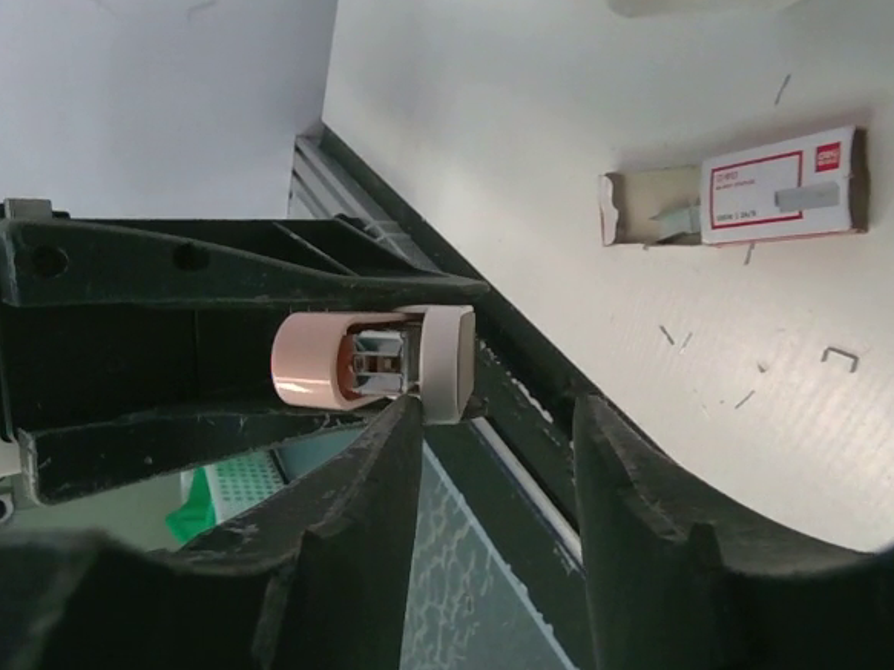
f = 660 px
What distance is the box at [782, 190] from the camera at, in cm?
26
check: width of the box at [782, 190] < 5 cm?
Yes.
